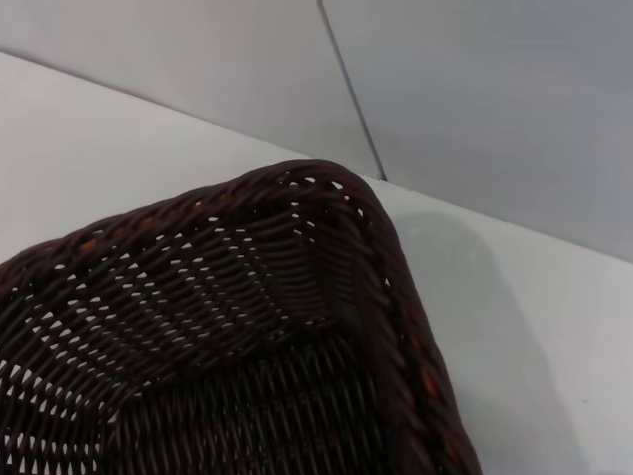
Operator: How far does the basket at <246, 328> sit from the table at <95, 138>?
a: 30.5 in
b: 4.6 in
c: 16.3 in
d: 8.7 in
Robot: d
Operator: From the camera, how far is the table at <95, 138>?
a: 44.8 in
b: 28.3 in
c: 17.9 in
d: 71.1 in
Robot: c
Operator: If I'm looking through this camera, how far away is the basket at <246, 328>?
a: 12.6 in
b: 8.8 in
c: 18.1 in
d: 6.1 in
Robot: a
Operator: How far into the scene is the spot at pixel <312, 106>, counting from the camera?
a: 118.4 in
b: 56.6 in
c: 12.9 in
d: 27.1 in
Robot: c
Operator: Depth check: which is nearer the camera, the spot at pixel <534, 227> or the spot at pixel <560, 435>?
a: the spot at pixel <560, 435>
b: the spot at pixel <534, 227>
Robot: a
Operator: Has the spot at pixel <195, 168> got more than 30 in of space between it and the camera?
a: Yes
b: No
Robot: b
